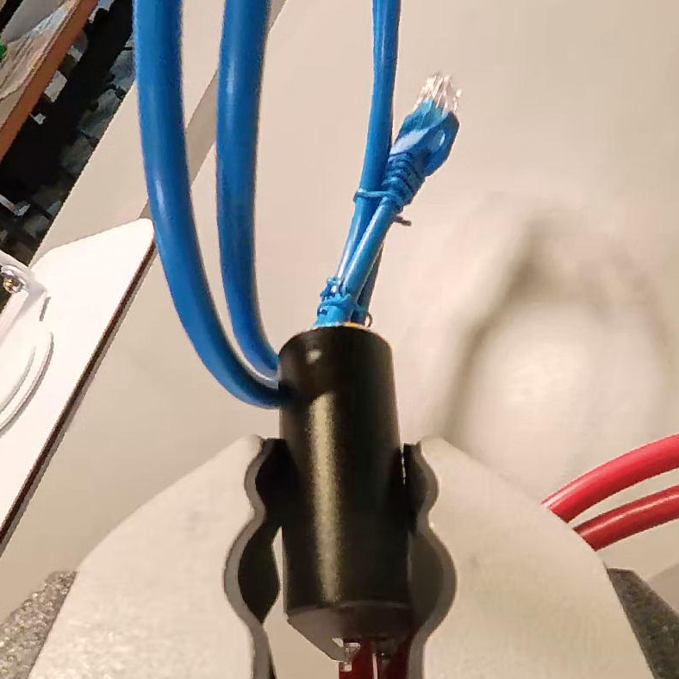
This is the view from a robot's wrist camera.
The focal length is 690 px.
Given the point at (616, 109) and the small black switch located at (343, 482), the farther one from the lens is the point at (616, 109).
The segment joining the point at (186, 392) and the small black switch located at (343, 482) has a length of 0.199 metres.
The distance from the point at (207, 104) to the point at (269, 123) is 0.097 metres.
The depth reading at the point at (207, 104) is 0.485 metres.
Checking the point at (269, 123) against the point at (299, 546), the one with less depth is the point at (299, 546).
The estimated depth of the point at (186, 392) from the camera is 0.300 metres.
